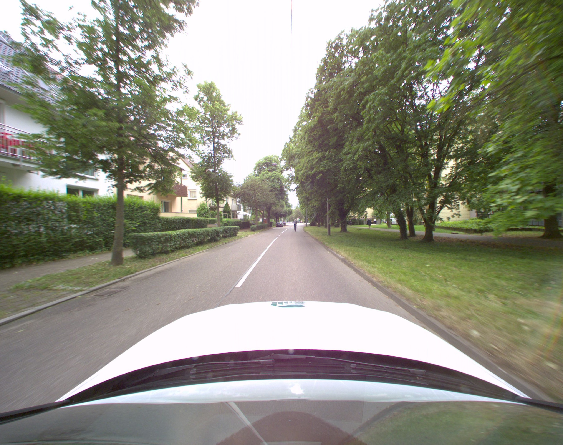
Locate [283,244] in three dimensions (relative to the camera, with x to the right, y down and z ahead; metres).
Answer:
(-0.13, 1.52, 13.66)

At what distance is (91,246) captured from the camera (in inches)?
370

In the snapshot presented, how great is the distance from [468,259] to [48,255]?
15.0 m

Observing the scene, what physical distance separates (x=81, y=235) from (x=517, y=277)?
14.5 meters

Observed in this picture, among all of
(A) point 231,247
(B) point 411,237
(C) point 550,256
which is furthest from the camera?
(B) point 411,237

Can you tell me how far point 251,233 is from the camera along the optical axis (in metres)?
25.9

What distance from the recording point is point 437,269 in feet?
18.9

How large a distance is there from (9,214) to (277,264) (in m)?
8.37

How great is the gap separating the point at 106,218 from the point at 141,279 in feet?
21.1

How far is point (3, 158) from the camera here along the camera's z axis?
25.1ft

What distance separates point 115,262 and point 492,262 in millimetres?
11920

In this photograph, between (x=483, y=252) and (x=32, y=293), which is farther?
(x=483, y=252)

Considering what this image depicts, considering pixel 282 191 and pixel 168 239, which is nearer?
pixel 168 239

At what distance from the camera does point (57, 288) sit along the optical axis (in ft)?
15.8

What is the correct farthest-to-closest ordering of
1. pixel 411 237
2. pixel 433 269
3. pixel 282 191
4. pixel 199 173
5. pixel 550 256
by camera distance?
pixel 282 191 → pixel 411 237 → pixel 199 173 → pixel 550 256 → pixel 433 269

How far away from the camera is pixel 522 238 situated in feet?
41.0

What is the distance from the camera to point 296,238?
19.3m

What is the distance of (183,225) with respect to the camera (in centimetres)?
1698

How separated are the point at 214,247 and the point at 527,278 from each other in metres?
12.6

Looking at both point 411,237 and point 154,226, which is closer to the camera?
point 154,226

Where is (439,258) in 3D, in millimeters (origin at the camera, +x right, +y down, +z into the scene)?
(5559, 1315, 7599)

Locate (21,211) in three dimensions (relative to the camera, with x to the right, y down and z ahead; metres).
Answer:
(-8.47, -0.31, 6.76)

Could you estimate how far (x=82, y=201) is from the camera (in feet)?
29.2
